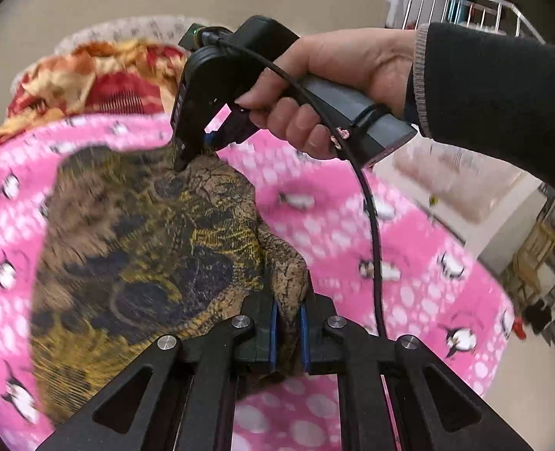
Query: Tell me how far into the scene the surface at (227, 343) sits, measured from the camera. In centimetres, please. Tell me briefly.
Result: The surface at (227, 343) sits 6.8 centimetres from the camera.
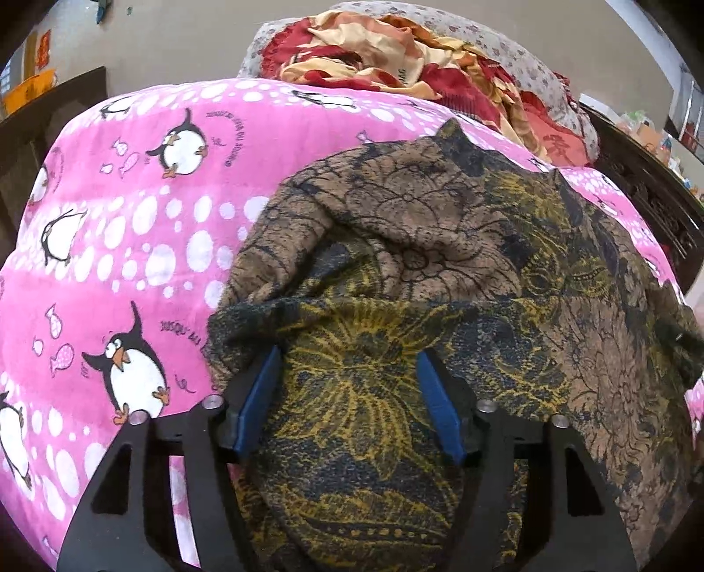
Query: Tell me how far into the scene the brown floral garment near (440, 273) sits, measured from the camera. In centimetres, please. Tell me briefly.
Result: The brown floral garment near (440, 273) sits 13.8 centimetres from the camera.
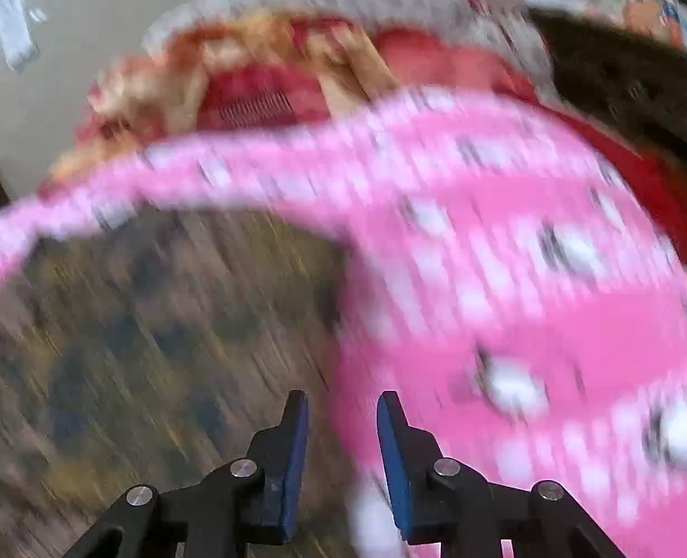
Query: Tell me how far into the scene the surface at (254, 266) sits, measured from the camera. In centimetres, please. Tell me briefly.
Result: The surface at (254, 266) sits 22.8 centimetres from the camera.
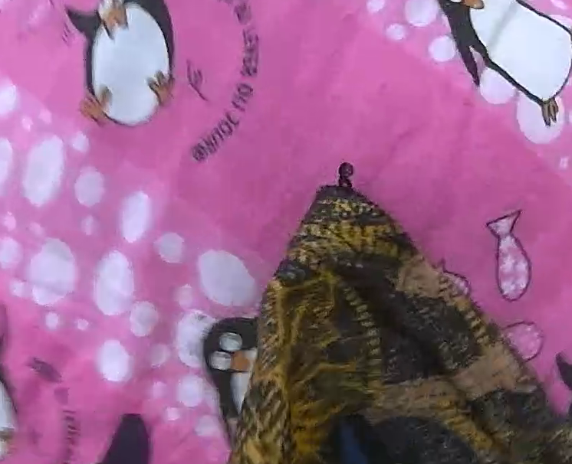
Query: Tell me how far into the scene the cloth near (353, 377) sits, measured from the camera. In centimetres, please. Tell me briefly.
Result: The cloth near (353, 377) sits 11.4 centimetres from the camera.
